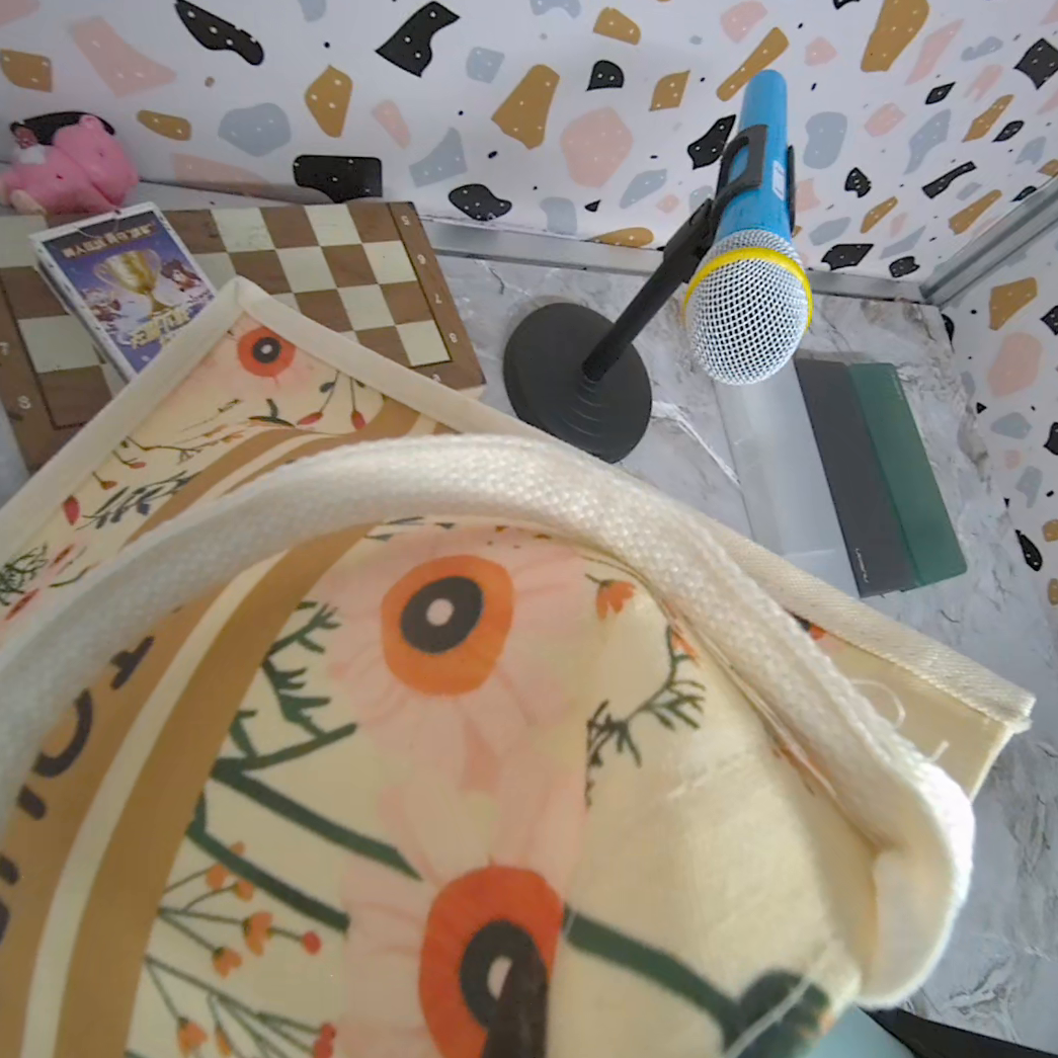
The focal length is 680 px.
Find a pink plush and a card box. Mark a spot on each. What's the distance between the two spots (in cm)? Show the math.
Pink plush: pixel (63, 168), depth ≈ 34.3 cm
Card box: pixel (126, 283), depth ≈ 32.0 cm
Difference across the image ≈ 8.0 cm
Depth difference = 34.3 - 32.0 = 2.3 cm
Distance = √(difference across the image² + depth difference²) = √(8.0² + 2.3²) = 8.3 cm
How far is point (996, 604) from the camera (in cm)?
66.9
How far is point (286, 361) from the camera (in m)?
0.268
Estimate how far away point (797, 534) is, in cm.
56.0
